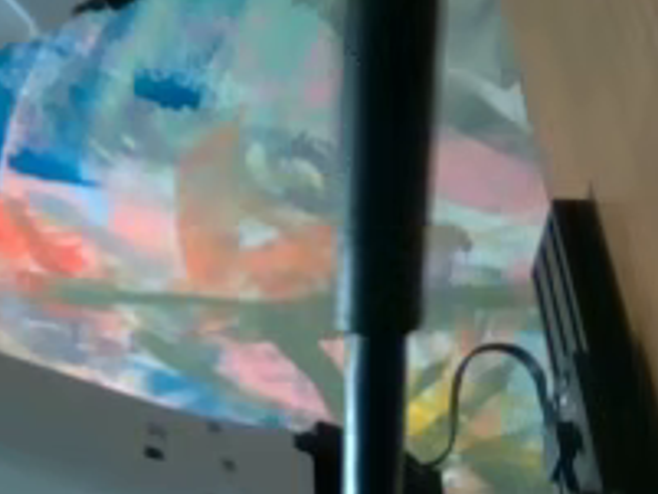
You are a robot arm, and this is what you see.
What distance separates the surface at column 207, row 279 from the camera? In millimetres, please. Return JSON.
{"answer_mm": 1164}
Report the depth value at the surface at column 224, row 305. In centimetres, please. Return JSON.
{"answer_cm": 119.5}
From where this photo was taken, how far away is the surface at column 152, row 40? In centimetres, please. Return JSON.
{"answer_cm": 94.2}
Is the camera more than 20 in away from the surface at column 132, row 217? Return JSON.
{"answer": true}
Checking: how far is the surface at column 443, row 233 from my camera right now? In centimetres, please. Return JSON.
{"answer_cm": 110.5}
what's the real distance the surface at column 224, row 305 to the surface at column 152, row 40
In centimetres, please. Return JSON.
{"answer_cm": 35.6}
